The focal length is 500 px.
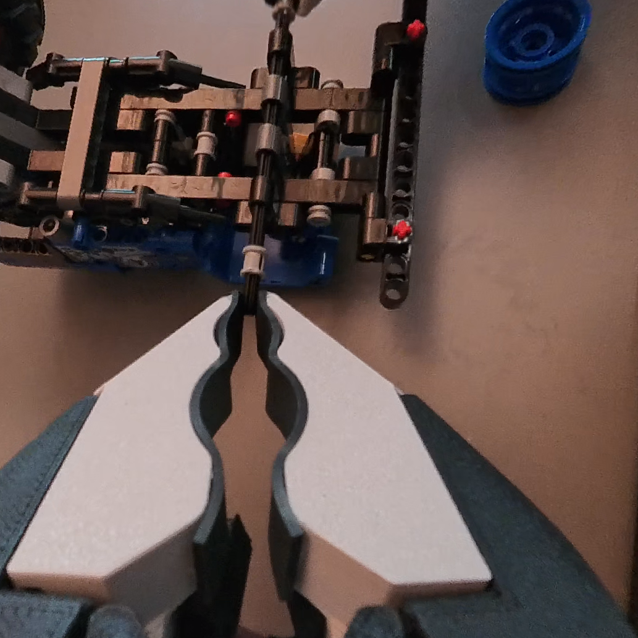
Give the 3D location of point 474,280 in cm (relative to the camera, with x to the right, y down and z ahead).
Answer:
(5.2, -1.2, 18.7)

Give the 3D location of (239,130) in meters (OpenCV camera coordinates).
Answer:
(-0.029, -0.063, 0.171)

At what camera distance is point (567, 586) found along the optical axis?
0.066m

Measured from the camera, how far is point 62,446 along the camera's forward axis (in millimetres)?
77

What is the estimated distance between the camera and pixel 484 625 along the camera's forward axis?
2.36 inches

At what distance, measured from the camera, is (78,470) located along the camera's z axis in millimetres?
72

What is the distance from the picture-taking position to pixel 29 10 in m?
0.159

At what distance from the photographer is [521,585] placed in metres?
0.065

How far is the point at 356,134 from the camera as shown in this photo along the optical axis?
16.5cm

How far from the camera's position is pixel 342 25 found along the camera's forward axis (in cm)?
23.2

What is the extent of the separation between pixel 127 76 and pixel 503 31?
0.132 metres

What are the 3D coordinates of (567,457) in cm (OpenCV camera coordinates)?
(7.4, 4.4, 16.5)

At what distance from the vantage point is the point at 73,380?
0.222 m
